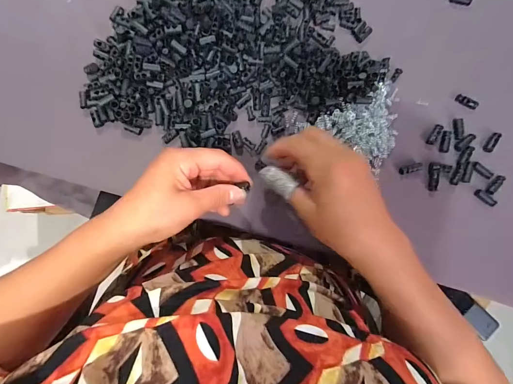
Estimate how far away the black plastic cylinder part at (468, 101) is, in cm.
34.2
